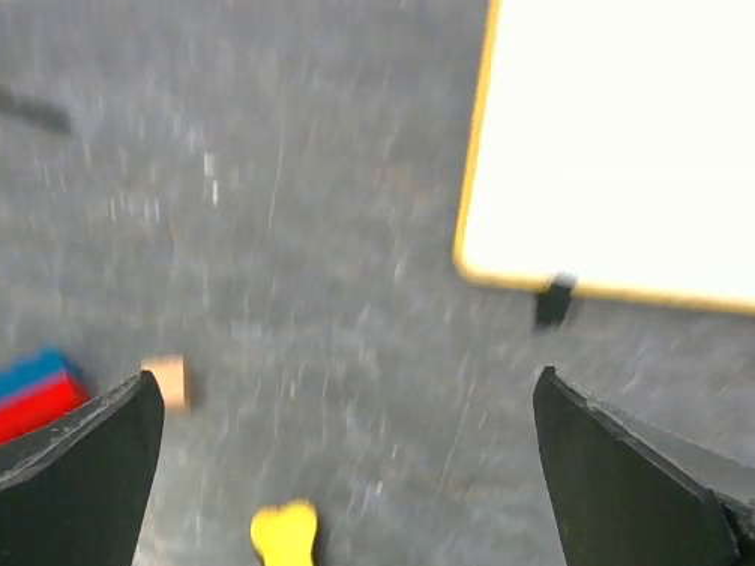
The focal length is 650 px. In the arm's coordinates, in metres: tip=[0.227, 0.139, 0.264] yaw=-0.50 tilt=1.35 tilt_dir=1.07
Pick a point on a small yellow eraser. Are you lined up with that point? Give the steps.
Small yellow eraser: pixel (285, 526)
Where the gripper would land if lowered vertically: (347, 536)
Error right in the image ≈ -0.034 m
Error up in the image ≈ 0.003 m
Image right, in the arm's axes = (cos(yaw), sin(yaw)) = (cos(-0.50), sin(-0.50)) = (0.878, -0.479)
Image up, in the arm's axes = (-sin(yaw), cos(yaw)) = (0.479, 0.878)
Move = error right · image right + error up · image up = -0.034 · (0.878, -0.479) + 0.003 · (0.479, 0.878) = (-0.028, 0.019) m
Goal = tip + move = (0.227, 0.139) + (-0.028, 0.019) = (0.199, 0.158) m
Length of the move = √((-0.028)² + 0.019²) = 0.034 m
Lined up (within 0.02 m)? 0.034 ≥ 0.02, so no
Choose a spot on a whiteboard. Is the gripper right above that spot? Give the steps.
Whiteboard: pixel (731, 143)
Where the gripper would land if lowered vertically: (347, 536)
Error right in the image ≈ 0.224 m
Error up in the image ≈ 0.209 m
Image right, in the arm's axes = (cos(yaw), sin(yaw)) = (cos(-0.50), sin(-0.50)) = (0.878, -0.479)
Image up, in the arm's axes = (-sin(yaw), cos(yaw)) = (0.479, 0.878)
Move = error right · image right + error up · image up = 0.224 · (0.878, -0.479) + 0.209 · (0.479, 0.878) = (0.297, 0.076) m
Goal = tip + move = (0.227, 0.139) + (0.297, 0.076) = (0.524, 0.215) m
Length of the move = √(0.297² + 0.076²) = 0.307 m
Lined up (within 0.02 m)? 0.307 ≥ 0.02, so no
